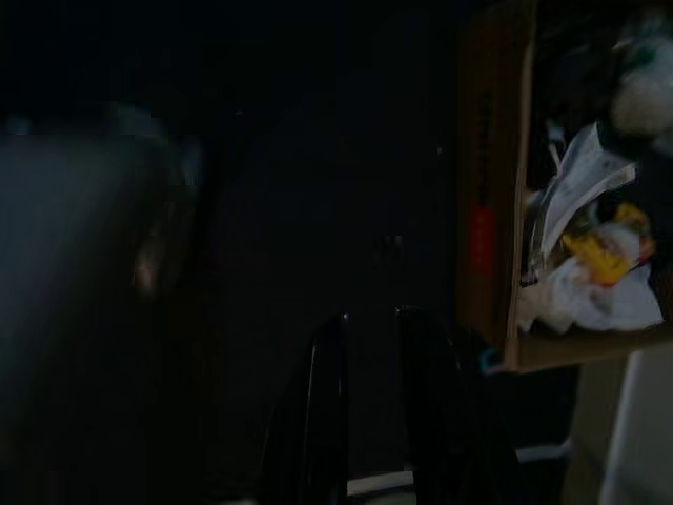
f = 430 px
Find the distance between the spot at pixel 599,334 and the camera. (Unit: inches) ~21.7 inches.
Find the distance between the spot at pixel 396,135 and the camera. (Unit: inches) ~21.2 inches.
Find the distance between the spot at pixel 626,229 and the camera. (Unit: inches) ~19.4 inches.
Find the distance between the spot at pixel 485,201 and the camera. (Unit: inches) ~20.0 inches.
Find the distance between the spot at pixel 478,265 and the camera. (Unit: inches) ~21.3 inches.
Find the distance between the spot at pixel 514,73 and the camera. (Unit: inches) ~16.5 inches.
